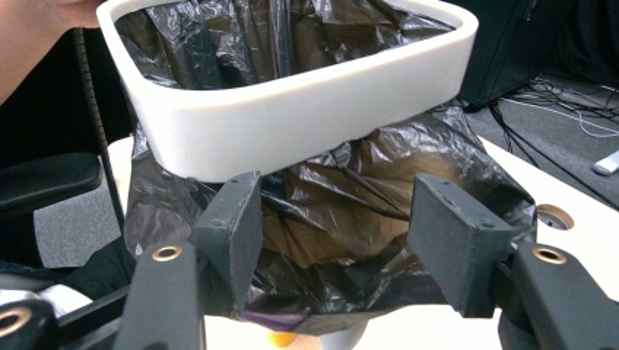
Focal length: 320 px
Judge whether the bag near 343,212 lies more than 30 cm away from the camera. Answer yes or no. no
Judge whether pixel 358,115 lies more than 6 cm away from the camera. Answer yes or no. yes
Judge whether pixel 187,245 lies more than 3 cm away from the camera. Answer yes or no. yes
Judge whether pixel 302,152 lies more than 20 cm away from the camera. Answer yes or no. no
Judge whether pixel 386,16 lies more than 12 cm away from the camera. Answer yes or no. yes
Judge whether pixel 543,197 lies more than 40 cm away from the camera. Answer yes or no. yes
